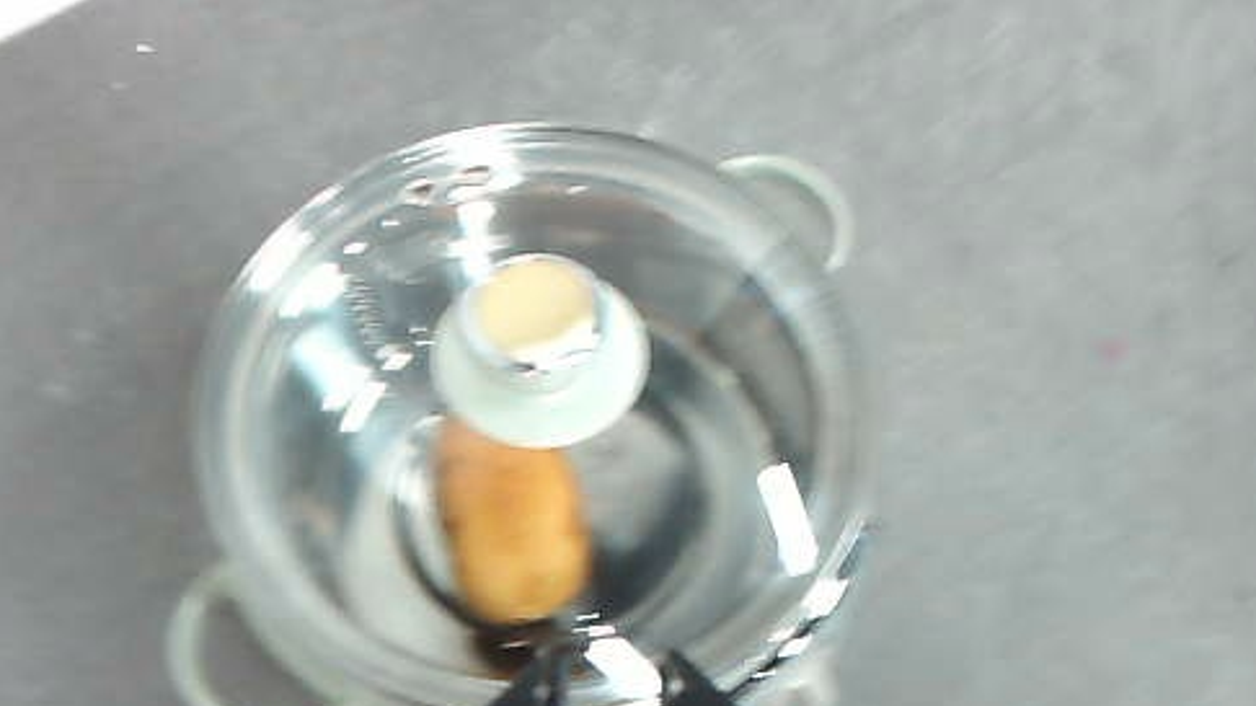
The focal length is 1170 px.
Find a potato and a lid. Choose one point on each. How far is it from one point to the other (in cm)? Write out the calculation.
Potato: pixel (512, 526), depth ≈ 44.0 cm
Lid: pixel (541, 389), depth ≈ 37.2 cm
Offset across the image ≈ 5.0 cm
Depth offset = 44.0 - 37.2 = 6.8 cm
Straight-line distance = √(offset across the image² + depth offset²) = √(5.0² + 6.8²) = 8.4 cm
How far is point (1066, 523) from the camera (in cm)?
55.3
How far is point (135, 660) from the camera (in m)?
0.523
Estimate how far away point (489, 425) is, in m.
0.383
